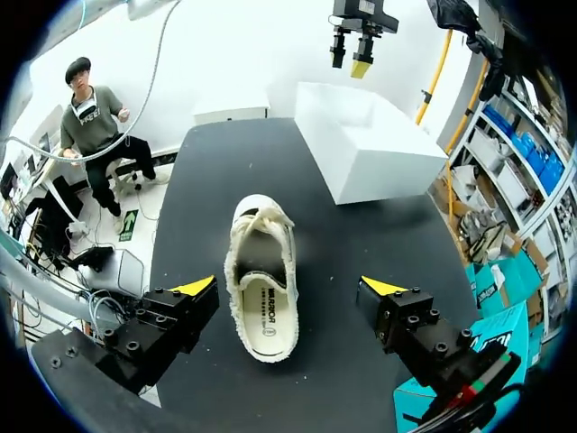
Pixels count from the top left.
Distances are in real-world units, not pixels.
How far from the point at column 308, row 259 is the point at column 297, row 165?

24 centimeters.

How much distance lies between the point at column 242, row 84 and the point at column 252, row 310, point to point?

142 centimeters.

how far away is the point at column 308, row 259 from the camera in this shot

31 centimeters.

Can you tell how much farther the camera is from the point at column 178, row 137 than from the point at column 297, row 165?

88 centimeters.

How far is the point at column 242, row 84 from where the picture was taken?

111 centimeters.

